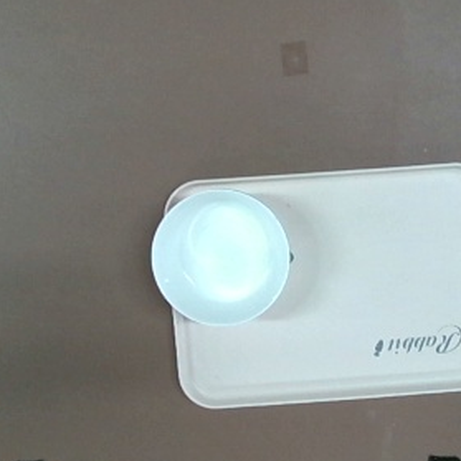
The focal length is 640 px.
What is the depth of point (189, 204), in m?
0.56
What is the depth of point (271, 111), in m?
0.59
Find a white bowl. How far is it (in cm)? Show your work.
Position in the image: (218, 247)
Opposite edges: (152, 257), (289, 257)
Size in pixels = 289 - 152 = 137 px
Real size ≈ 12.0 cm
Depth = focal length × real size / size in pixels = 640 × 12.0 / 137 = 56.1 cm
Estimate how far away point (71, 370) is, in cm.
61.6
